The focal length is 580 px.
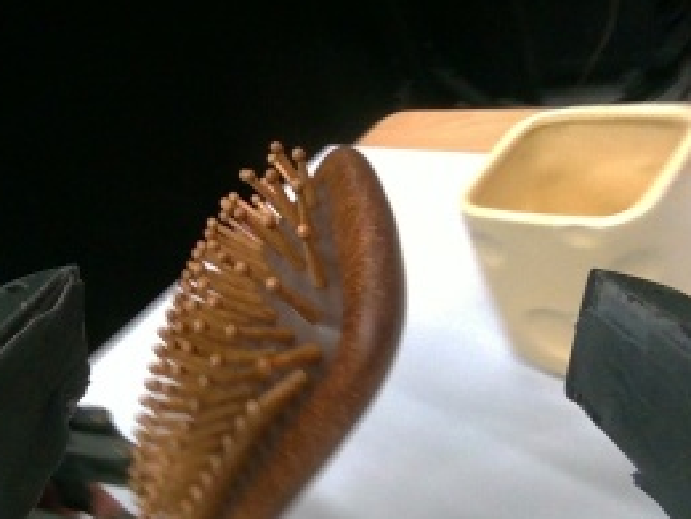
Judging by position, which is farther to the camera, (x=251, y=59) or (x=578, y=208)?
(x=251, y=59)

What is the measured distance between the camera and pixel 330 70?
1418mm

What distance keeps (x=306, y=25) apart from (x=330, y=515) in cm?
124.6

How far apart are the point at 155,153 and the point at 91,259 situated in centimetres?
25.5

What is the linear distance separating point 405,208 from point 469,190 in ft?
0.702

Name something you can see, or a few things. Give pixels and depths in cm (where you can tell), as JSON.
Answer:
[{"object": "brush", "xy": [291, 357]}, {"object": "cup", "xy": [588, 227], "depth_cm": 22.8}]

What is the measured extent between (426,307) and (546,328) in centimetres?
11.5

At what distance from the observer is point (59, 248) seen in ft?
3.521

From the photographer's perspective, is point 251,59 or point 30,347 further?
point 251,59

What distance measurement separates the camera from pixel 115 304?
116.8 centimetres

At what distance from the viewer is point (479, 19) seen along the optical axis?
1.562 metres

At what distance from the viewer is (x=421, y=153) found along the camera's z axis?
548 mm

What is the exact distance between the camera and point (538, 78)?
1663 millimetres

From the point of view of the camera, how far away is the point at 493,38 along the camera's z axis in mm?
1580

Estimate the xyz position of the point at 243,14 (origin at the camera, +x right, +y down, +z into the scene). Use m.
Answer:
(-0.222, -0.527, 1.229)

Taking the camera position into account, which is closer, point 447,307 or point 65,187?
point 447,307

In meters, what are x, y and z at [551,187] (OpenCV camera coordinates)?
(0.102, -0.036, 0.308)

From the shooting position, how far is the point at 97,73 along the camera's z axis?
3.440 ft
